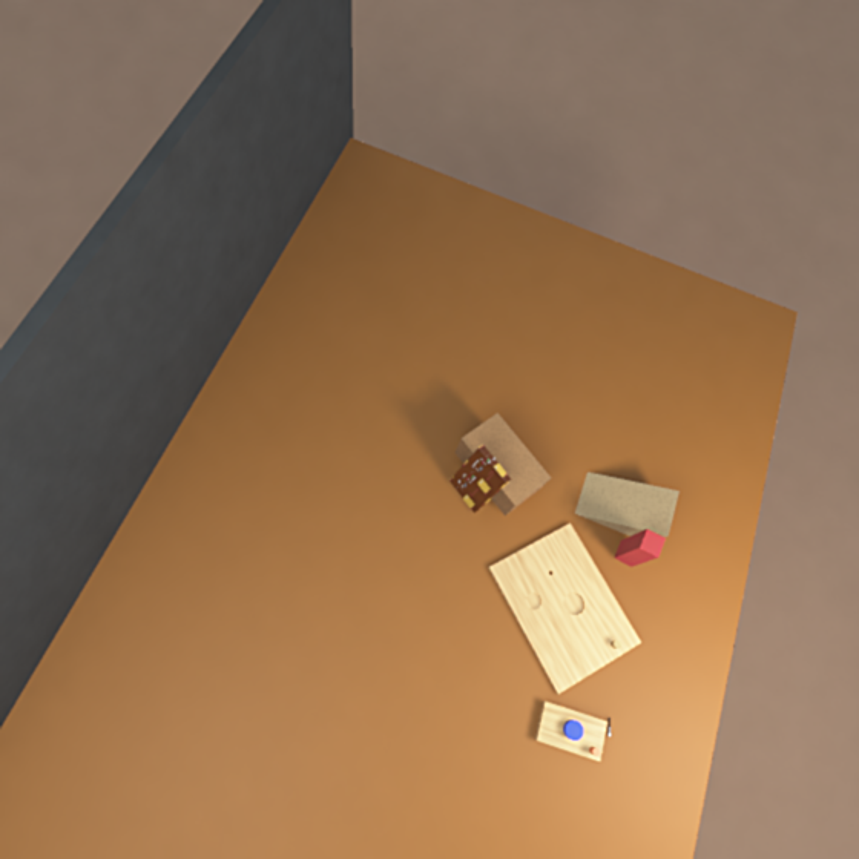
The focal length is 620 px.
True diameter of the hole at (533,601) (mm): 24 millimetres
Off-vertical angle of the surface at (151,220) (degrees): 0 deg
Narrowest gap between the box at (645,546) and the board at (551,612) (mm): 36 millimetres
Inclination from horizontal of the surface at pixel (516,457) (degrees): 0 deg
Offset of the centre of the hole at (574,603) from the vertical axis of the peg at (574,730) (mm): 173 millimetres
